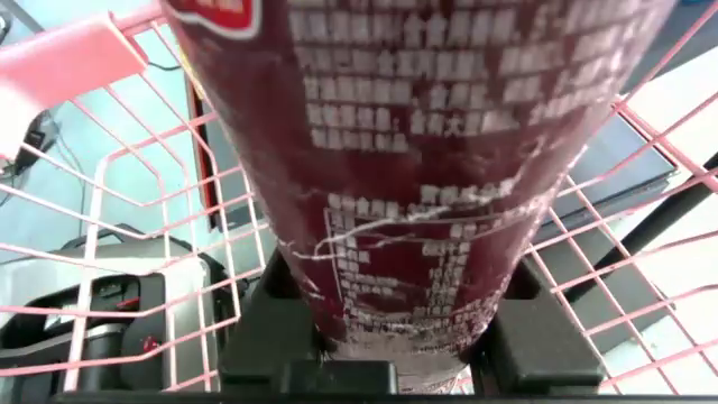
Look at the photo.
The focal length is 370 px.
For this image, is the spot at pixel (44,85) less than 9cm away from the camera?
no
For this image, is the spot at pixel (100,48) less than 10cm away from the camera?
no
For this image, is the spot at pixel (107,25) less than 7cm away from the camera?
no
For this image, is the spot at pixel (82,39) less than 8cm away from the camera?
no
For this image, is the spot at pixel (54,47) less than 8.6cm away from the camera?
no
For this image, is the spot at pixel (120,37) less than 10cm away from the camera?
no
